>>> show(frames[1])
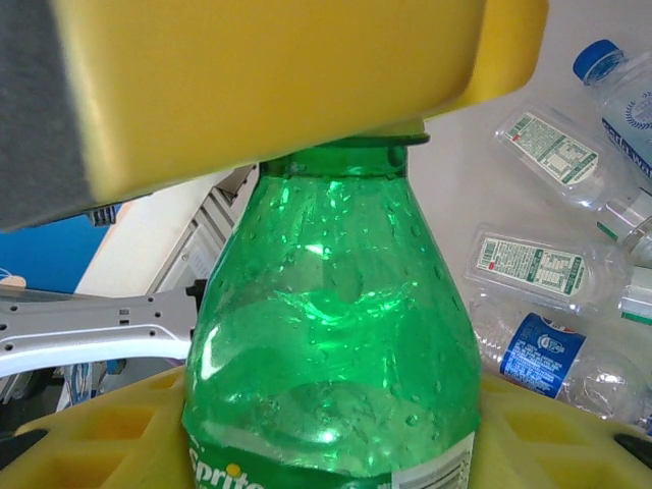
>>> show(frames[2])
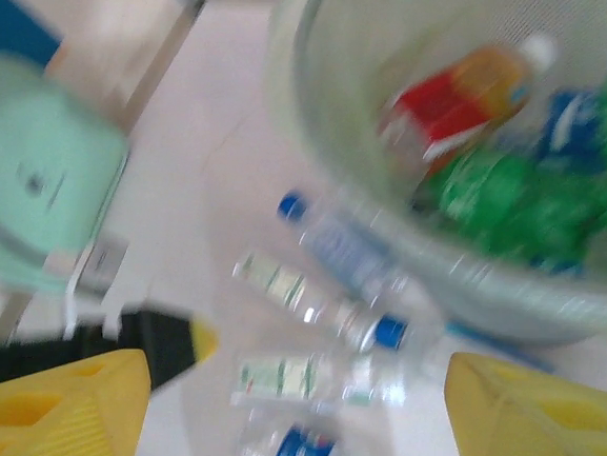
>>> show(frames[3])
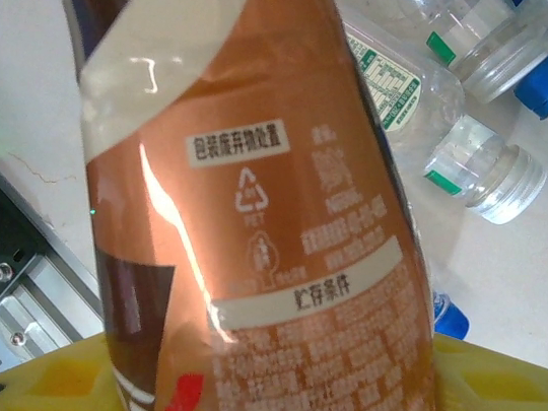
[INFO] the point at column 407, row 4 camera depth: 8in
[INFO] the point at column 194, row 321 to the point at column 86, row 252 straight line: 11in
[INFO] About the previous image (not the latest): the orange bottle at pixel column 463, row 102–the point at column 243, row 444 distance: 15in
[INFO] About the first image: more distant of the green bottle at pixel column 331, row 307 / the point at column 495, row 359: the point at column 495, row 359
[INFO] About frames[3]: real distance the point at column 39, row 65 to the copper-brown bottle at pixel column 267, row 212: 13in
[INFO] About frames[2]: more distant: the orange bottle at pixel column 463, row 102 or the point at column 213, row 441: the point at column 213, row 441
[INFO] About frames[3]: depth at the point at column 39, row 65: 12in
